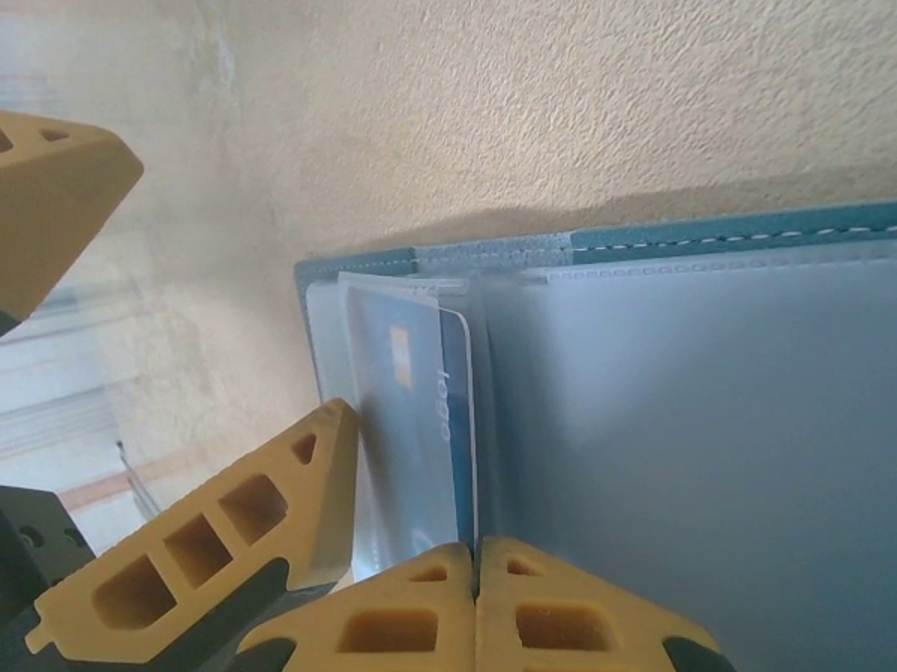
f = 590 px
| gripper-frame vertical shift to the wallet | 34mm up |
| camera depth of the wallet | 73mm |
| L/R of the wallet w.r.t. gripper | right |
